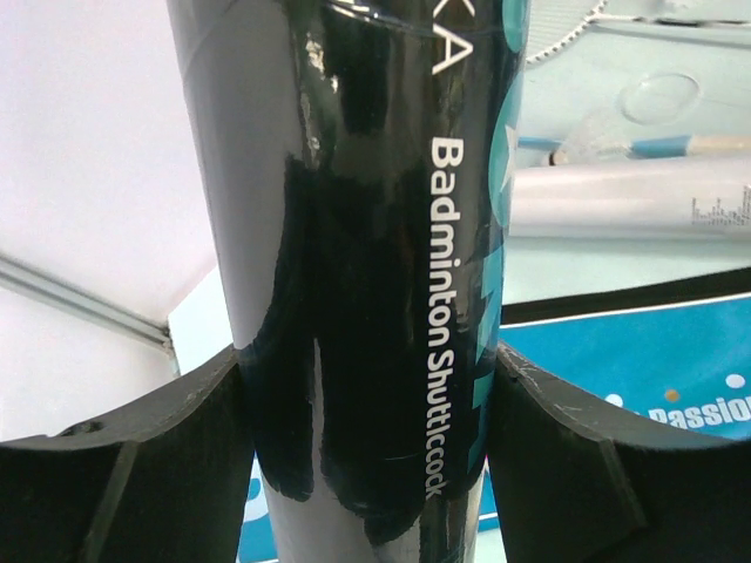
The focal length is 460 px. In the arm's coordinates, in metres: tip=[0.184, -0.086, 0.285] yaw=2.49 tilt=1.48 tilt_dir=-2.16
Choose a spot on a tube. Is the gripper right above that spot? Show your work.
Tube: at (350, 120)
Spot straight below the gripper: (570, 474)
Error right in the picture: about 0.046 m (measured parallel to the ground, though from here the point appears left of the landing spot)
Error up in the picture: about -0.008 m (measured parallel to the ground, though from here the point appears above the landing spot)
Picture right, in the arm's axes = (cos(yaw), sin(yaw)) = (cos(2.49), sin(2.49)) = (-0.795, 0.606)
Picture up, in the arm's axes = (-sin(yaw), cos(yaw)) = (-0.606, -0.795)
Move = error right * picture right + error up * picture up = 0.046 * (-0.795, 0.606) + (-0.008) * (-0.606, -0.795) = (-0.032, 0.034) m
Target = tip + move = (0.184, -0.086) + (-0.032, 0.034) = (0.152, -0.052) m
Length of the move = sqrt((-0.032)^2 + 0.034^2) = 0.047 m
Lined up (within 0.02 m)? 0.047 >= 0.02, so no
